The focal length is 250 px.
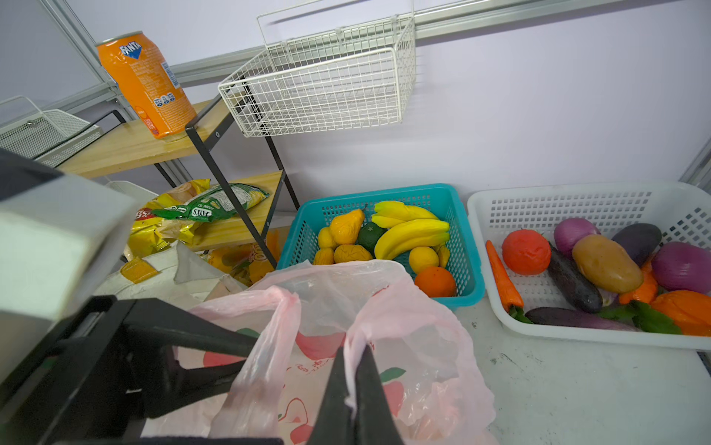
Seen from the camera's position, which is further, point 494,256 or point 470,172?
point 470,172

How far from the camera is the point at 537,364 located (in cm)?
37.6

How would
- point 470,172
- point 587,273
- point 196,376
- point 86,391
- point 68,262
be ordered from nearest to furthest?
1. point 68,262
2. point 86,391
3. point 196,376
4. point 587,273
5. point 470,172

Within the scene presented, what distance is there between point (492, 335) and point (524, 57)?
414 millimetres

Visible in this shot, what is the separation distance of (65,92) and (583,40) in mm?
988

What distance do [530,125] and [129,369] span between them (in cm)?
57.4

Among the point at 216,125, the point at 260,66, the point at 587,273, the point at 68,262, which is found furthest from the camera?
the point at 260,66

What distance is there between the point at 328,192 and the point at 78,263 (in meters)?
0.611

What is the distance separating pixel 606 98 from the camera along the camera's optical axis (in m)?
0.384

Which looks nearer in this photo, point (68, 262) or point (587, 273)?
point (68, 262)

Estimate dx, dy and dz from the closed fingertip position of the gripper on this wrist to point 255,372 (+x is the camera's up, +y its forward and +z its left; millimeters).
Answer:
(-28, 39, 50)

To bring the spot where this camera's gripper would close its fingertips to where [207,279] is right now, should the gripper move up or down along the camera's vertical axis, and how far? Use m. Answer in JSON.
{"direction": "down", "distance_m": 0.030}

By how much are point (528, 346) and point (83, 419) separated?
500mm

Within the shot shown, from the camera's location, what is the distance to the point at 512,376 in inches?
14.65

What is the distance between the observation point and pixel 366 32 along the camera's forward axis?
0.393 m

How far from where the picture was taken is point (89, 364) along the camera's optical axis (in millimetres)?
102

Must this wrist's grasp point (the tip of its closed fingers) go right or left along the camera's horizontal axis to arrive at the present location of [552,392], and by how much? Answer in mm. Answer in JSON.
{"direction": "right", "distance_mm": 285}

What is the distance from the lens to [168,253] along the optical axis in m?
0.372

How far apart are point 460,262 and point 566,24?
350mm

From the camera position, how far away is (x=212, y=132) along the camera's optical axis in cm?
34.5

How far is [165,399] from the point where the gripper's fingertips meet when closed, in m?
0.122

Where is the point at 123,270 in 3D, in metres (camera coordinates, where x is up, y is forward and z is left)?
(-0.076, 0.372, 0.339)

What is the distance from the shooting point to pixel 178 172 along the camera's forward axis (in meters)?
0.789

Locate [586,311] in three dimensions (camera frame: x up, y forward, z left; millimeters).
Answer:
(-136, 379, -357)

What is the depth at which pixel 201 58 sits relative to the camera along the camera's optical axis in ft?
1.721

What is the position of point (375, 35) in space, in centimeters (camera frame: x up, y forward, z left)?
(26.5, 39.2, -3.8)

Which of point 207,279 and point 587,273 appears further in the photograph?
point 587,273
